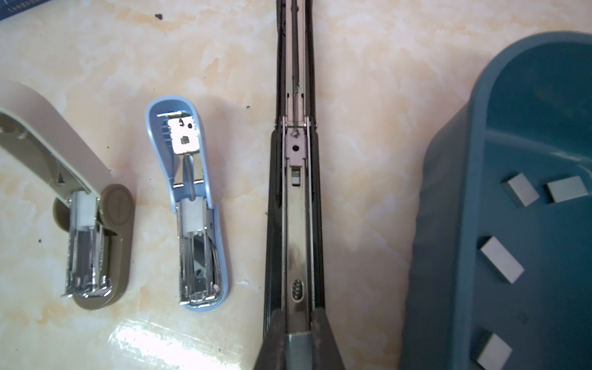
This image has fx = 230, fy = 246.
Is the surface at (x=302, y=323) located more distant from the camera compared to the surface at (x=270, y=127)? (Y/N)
N.
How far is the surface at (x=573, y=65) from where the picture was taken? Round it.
4 in.
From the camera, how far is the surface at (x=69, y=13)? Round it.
7 in.
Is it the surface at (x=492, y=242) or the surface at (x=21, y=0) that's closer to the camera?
The surface at (x=492, y=242).
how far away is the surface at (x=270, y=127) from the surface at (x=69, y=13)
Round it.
7 in.
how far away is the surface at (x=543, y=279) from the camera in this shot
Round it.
6 in.
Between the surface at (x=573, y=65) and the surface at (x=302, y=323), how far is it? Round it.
7 in.
